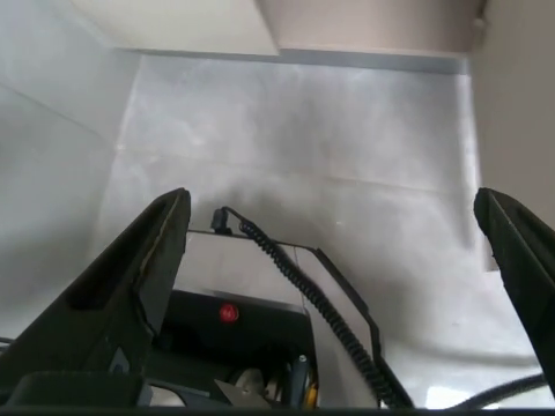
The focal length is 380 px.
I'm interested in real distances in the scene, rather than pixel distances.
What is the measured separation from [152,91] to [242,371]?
78.2 centimetres

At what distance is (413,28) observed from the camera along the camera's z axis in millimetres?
672

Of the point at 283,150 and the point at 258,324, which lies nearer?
the point at 258,324

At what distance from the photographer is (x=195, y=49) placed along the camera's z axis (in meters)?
0.846

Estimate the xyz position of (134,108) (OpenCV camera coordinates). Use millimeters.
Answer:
(-376, -265, 1034)

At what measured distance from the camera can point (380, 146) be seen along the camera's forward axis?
830 millimetres

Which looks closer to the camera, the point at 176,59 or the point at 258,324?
the point at 258,324

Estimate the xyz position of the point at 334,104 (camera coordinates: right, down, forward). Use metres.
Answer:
(0.135, -0.242, 0.878)

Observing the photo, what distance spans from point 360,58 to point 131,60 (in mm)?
596

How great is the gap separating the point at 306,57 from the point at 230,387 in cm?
66.7

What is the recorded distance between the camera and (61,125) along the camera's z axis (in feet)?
2.850

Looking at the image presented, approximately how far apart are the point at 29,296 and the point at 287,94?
2.413ft

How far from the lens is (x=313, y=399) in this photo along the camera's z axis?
0.533m

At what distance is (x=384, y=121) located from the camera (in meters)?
0.837

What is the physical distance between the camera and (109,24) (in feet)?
2.683

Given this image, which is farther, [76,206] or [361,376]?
[76,206]

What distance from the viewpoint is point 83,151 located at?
0.930 metres

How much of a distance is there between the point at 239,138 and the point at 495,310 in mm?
671

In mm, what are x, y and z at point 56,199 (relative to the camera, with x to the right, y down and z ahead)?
(-492, -20, 884)

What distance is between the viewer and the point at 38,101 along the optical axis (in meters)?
0.811

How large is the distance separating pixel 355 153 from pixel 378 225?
0.173 metres
